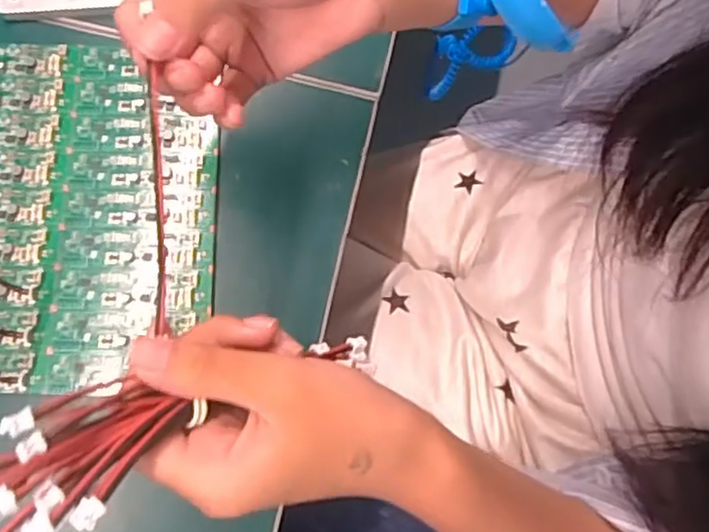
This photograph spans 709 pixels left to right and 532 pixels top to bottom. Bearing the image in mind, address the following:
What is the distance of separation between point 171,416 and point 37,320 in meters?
0.157

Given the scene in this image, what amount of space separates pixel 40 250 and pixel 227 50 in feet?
0.526

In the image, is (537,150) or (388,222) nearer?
(537,150)

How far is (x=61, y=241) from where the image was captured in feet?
1.136

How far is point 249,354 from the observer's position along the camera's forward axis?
236 millimetres

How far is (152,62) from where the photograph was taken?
8.77 inches

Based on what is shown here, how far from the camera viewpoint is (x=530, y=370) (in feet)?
1.521

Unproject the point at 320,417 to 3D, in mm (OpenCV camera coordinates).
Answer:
(-13, 50, 232)

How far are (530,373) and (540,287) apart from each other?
5.6 cm

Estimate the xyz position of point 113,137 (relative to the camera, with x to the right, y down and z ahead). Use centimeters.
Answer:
(-13.8, -7.3, 35.8)

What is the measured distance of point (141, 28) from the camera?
22.3 cm

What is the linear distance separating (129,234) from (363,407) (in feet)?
0.591

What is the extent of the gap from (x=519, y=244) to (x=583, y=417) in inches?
4.73

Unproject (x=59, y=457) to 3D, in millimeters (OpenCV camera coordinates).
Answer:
(-93, 60, 208)

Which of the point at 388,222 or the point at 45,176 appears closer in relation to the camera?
the point at 45,176

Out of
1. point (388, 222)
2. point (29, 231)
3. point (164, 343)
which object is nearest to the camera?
point (164, 343)

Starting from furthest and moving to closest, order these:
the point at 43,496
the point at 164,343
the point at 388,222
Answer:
the point at 388,222, the point at 164,343, the point at 43,496

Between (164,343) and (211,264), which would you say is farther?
(211,264)

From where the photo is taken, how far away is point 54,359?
13.29 inches

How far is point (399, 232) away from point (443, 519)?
0.996 feet

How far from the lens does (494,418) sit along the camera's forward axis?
0.480 m

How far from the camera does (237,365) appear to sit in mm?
231

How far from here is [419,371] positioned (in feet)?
1.623
